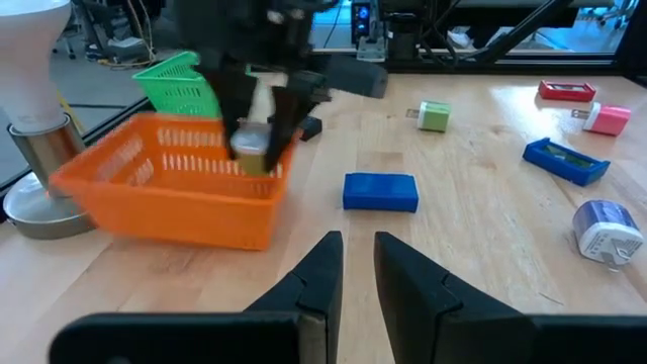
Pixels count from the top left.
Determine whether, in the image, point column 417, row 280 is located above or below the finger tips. Below.
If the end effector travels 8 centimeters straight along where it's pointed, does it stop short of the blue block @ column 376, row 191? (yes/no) Yes.
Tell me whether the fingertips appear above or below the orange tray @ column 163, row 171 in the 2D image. Below.
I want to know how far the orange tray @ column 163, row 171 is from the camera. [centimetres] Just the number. 31.6
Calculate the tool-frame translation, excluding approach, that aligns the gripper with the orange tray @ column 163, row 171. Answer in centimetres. left 16.9 and down 3.9
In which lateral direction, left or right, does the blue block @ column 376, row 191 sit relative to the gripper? right
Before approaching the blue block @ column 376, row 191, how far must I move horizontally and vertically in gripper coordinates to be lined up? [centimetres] right 3.2 and down 4.3
